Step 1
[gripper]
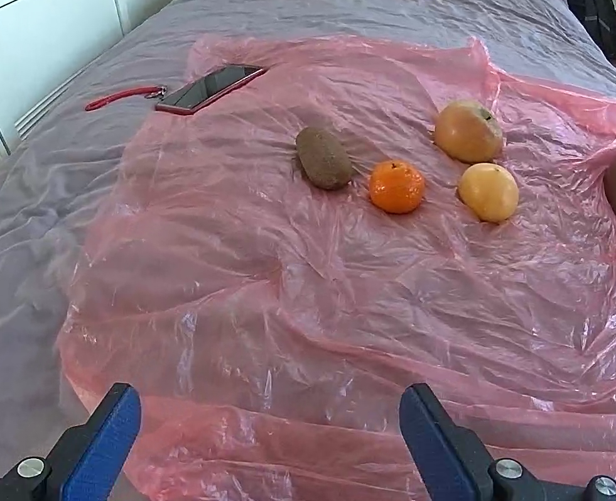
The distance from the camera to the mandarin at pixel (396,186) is 28.9 centimetres.
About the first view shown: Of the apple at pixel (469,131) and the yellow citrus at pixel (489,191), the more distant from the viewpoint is the apple.
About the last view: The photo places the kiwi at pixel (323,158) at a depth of 31.4 centimetres.
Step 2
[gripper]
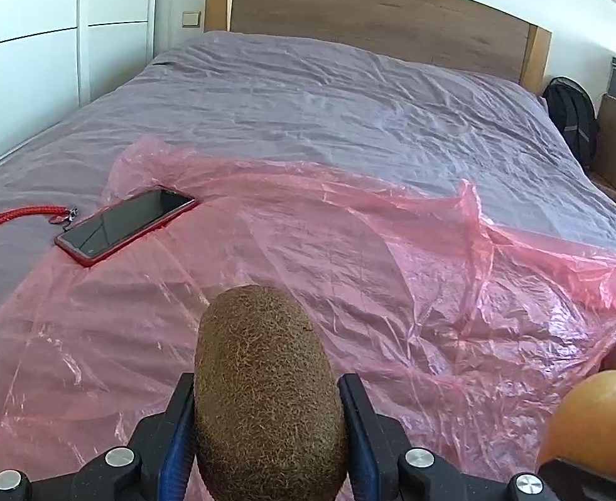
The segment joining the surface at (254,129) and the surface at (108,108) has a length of 32.3 centimetres.
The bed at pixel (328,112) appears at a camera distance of 78.7 centimetres.
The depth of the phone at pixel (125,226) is 36.9 centimetres.
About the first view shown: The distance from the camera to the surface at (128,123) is 40.7 centimetres.
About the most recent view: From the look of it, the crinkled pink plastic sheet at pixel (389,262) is 33.5 centimetres from the camera.
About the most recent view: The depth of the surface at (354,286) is 31.4 centimetres.
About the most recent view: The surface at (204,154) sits 49.5 centimetres from the camera.
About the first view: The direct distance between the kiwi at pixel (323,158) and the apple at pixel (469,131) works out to 14.8 centimetres.
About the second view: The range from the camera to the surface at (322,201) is 39.0 centimetres.
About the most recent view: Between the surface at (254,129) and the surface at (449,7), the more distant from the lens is the surface at (449,7).
